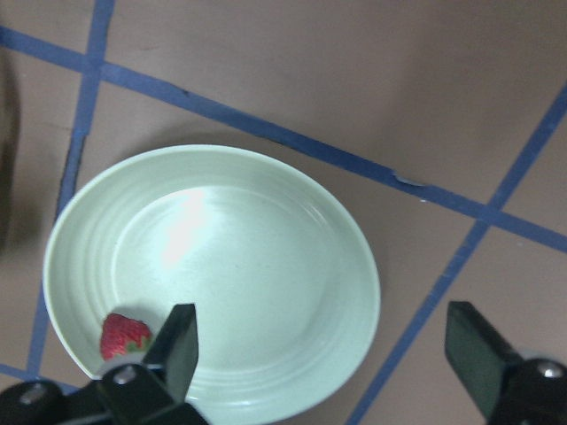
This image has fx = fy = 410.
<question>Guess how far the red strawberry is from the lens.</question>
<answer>The camera is 257 mm from the red strawberry.</answer>
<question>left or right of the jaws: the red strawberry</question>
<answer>For the red strawberry, it's left.</answer>
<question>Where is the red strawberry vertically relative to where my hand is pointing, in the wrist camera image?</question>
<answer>That's 58 mm down, gripper frame.</answer>
